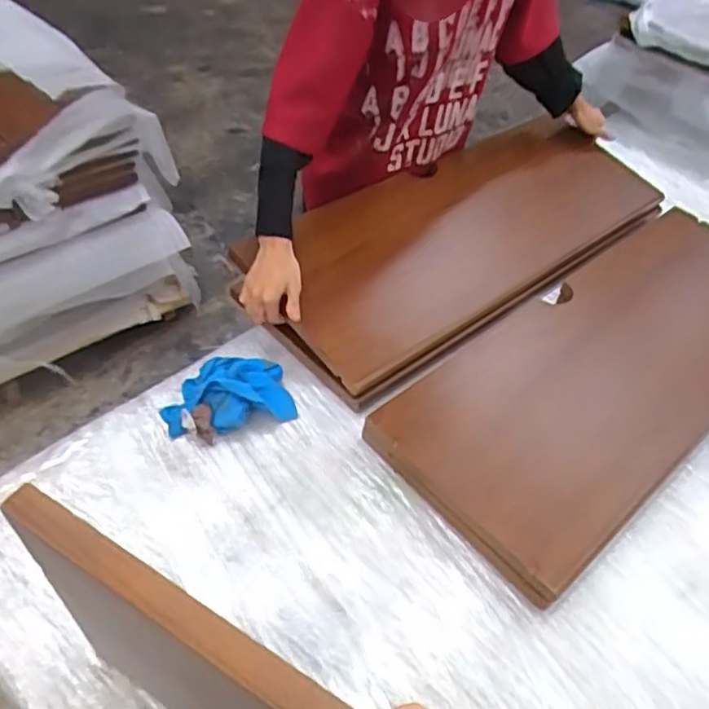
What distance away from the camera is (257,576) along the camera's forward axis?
78.3 centimetres

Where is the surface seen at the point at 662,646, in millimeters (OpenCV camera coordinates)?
(357, 339, 750)

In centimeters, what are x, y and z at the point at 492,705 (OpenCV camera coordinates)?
(14.9, 37.9, 69.7)

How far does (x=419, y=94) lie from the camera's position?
3.546 ft

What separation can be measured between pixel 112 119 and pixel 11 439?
0.948 m

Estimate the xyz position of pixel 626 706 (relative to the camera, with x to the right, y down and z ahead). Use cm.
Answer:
(29.3, 38.0, 69.6)

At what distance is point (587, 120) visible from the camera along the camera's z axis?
1.403m

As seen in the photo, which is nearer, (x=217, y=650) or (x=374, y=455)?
(x=217, y=650)

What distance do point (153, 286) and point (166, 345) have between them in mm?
205

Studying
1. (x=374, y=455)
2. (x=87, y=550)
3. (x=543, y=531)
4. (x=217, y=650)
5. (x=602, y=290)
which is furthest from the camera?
(x=602, y=290)

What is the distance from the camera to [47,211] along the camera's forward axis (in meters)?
1.680

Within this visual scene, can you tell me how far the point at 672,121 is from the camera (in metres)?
1.661

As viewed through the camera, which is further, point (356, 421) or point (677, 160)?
point (677, 160)

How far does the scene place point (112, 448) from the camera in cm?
94.2

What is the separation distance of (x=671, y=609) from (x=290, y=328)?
0.637 m

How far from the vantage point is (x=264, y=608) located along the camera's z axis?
75.6cm

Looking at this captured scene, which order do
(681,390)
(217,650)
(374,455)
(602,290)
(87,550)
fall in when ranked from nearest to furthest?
(217,650)
(87,550)
(374,455)
(681,390)
(602,290)

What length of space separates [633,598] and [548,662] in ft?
0.476

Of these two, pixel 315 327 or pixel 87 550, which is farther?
pixel 315 327

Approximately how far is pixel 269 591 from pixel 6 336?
4.456ft

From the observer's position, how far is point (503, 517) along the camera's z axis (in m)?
0.783

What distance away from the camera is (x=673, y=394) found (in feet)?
3.406

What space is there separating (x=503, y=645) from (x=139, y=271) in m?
1.579
